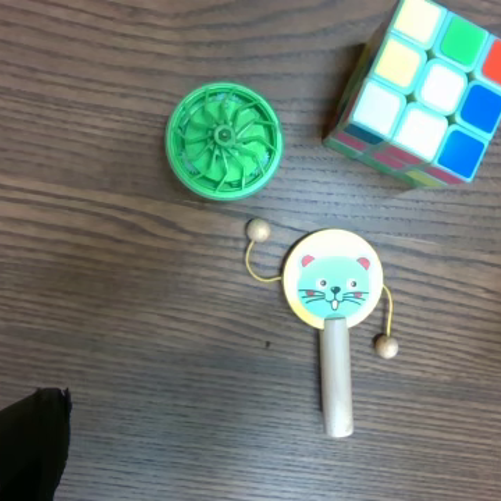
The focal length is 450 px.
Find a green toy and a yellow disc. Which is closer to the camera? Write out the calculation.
Green toy: pixel (224, 141), depth ≈ 19.7 cm
Yellow disc: pixel (333, 276), depth ≈ 22.3 cm
Comparison: 19.7 < 22.3
Answer: green toy
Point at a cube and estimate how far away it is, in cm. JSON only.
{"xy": [437, 71], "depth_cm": 17.3}
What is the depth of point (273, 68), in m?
0.22
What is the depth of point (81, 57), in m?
0.21
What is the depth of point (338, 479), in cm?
24.2
